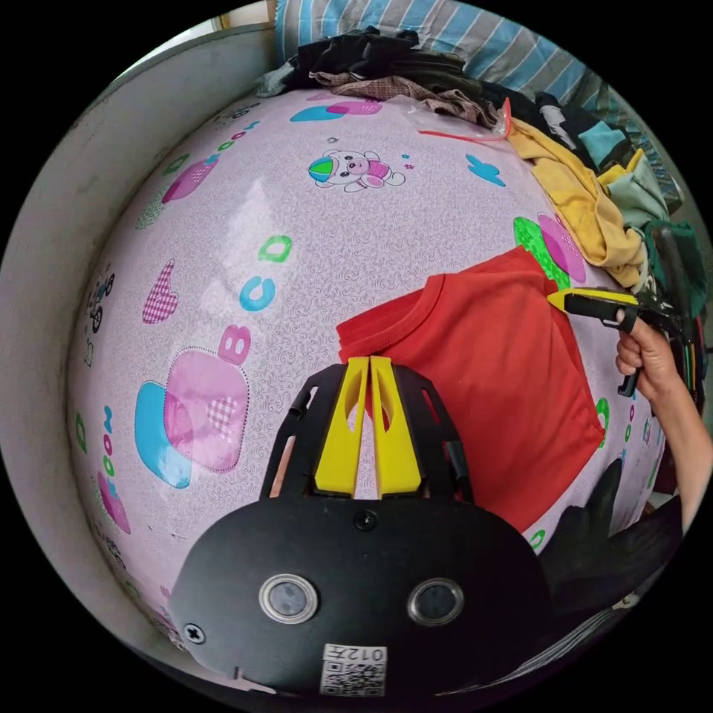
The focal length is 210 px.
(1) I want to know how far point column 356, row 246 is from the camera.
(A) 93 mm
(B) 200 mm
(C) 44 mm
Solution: B
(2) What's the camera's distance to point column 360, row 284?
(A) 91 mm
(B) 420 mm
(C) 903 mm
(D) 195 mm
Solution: D
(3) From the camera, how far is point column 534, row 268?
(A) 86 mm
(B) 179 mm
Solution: B
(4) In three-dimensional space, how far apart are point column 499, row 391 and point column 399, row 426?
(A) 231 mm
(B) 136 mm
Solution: B
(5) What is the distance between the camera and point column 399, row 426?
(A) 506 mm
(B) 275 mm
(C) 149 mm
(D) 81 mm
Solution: D
